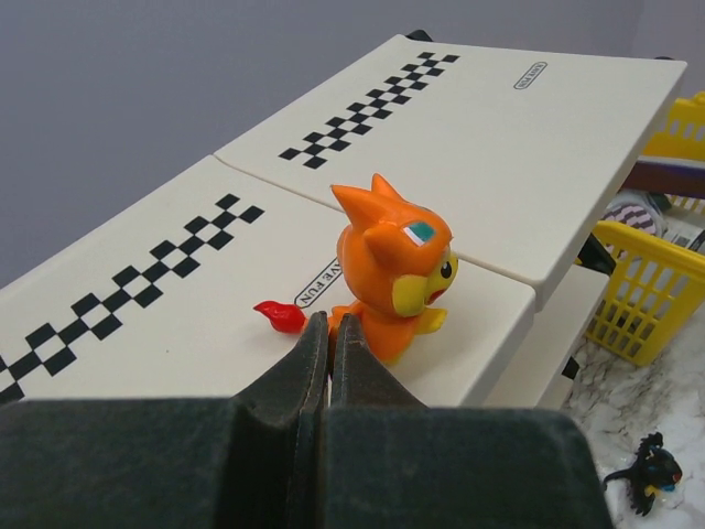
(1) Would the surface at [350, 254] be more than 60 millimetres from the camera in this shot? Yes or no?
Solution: yes
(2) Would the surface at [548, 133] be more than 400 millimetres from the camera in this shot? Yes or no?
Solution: no
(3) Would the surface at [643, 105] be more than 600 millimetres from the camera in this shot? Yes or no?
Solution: no
